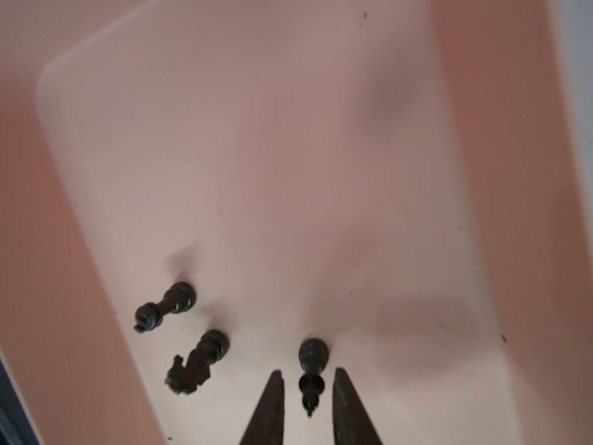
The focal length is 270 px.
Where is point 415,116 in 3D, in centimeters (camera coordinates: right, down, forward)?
(4.2, -3.5, 9.4)

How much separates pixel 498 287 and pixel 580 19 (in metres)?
0.081

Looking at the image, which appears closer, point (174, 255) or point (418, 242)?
point (418, 242)

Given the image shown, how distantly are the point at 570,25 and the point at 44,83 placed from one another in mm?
203

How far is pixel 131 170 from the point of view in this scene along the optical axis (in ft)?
0.407

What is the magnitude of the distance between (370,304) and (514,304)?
48 mm

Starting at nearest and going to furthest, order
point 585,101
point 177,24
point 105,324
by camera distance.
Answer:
point 585,101, point 177,24, point 105,324

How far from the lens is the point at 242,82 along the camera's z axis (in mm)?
107

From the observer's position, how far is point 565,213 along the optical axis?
5.8 cm

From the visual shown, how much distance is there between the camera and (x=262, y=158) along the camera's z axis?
0.109m

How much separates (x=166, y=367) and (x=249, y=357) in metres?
0.047

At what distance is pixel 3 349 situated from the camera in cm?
10.4

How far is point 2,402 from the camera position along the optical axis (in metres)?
0.144

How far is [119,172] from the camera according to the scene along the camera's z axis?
0.413 feet

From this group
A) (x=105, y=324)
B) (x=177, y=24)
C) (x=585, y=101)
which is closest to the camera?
(x=585, y=101)

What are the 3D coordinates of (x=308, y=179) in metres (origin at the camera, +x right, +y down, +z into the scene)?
(0.005, -0.016, 0.106)

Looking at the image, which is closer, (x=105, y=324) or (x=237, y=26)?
(x=237, y=26)

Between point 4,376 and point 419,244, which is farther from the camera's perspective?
point 4,376

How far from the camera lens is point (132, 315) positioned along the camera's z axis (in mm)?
137

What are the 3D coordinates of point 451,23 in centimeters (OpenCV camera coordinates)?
(4.8, -5.7, 8.3)

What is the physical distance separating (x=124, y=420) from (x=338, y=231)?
0.441 feet

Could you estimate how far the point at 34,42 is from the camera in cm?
11.6

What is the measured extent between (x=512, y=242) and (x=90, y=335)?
0.572ft
